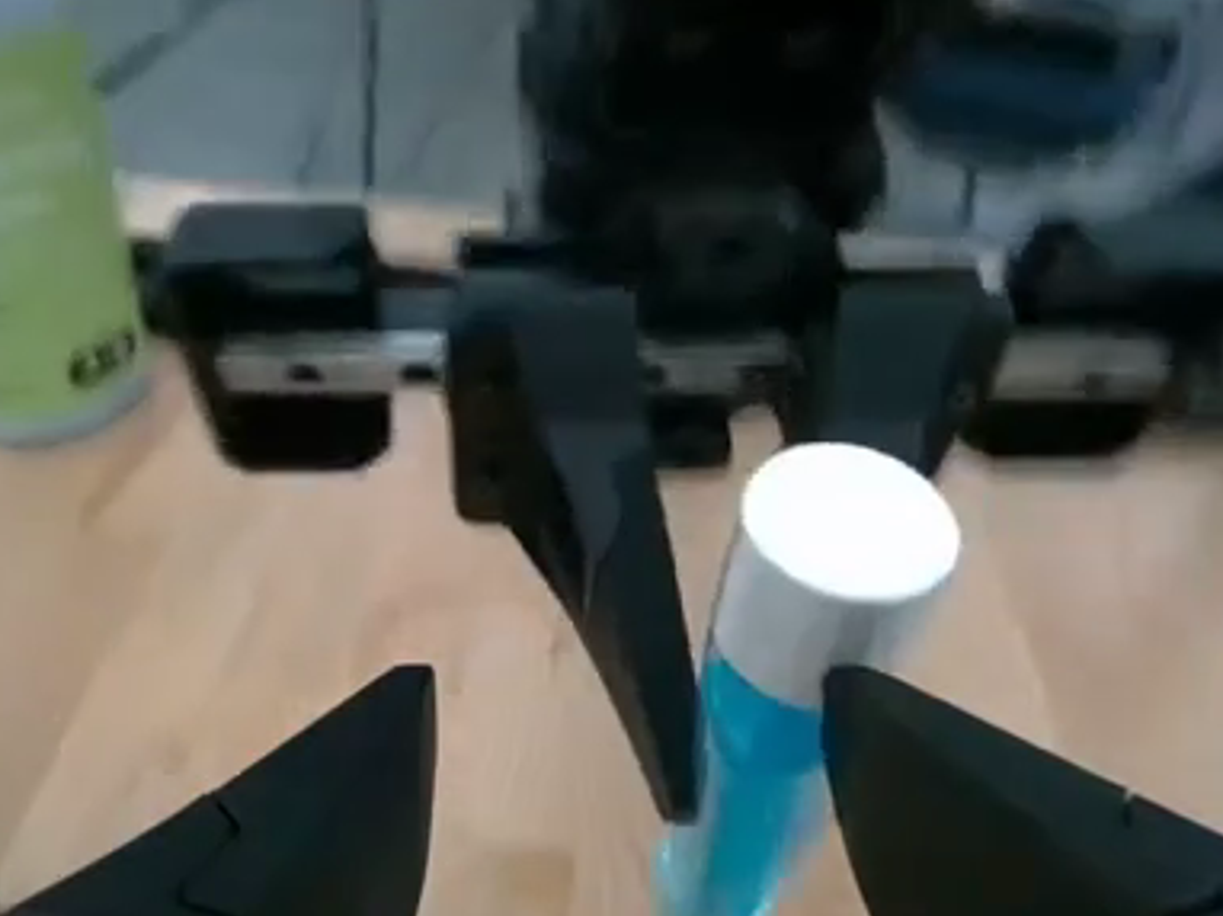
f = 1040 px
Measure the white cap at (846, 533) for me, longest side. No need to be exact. 3cm
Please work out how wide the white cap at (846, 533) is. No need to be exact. 2cm
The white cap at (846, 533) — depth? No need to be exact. 10cm
